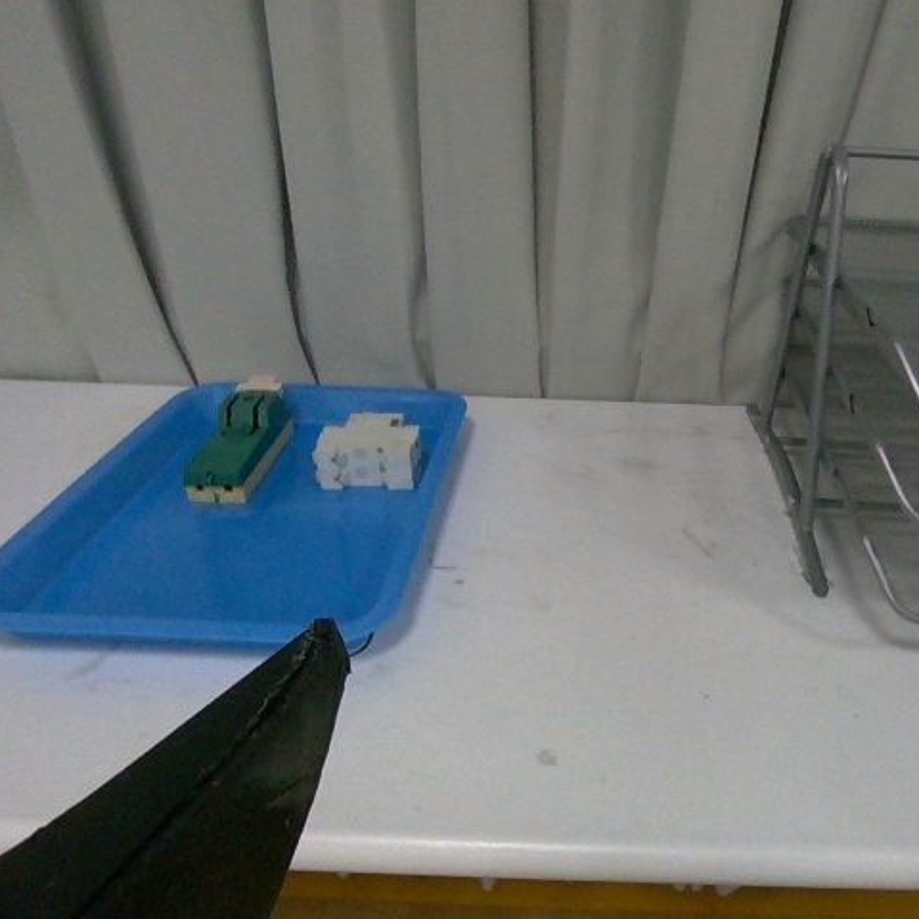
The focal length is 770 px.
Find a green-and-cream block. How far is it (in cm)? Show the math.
Position in the image: (236, 447)
Edges: (213, 432), (273, 462)
Size in pixels = sqrt((273 - 213)**2 + (462 - 432)**2) = 67 px
True size ~ 5.2 cm
Depth = focal length * true size / size in pixels = 770 * 5.2 / 67 = 59.8 cm
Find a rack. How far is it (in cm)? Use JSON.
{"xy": [814, 502], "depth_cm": 55.4}
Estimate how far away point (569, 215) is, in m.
0.641
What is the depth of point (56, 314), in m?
0.724
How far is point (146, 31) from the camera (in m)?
0.574
